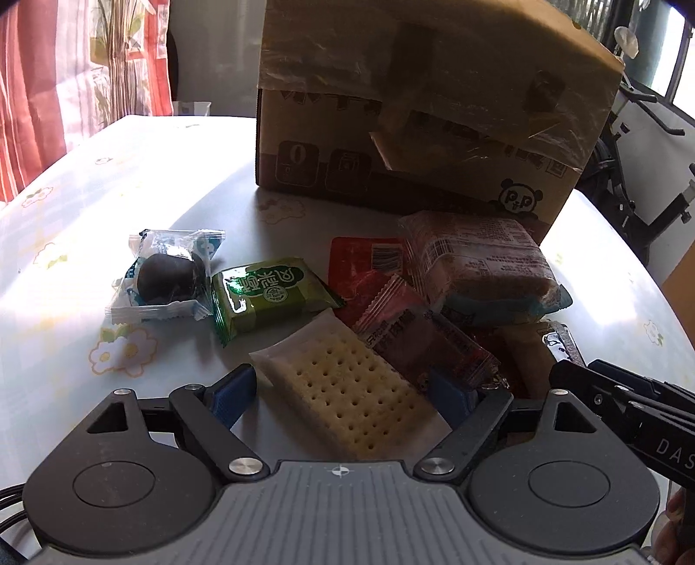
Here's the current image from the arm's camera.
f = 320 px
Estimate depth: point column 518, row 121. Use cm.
20.5 cm
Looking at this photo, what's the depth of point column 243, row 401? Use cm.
12.9 cm
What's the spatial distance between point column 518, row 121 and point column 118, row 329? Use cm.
32.4 cm
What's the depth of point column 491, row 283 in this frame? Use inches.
6.7 in
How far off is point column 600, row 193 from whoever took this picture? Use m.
1.146 m
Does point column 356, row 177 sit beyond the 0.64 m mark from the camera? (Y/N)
N
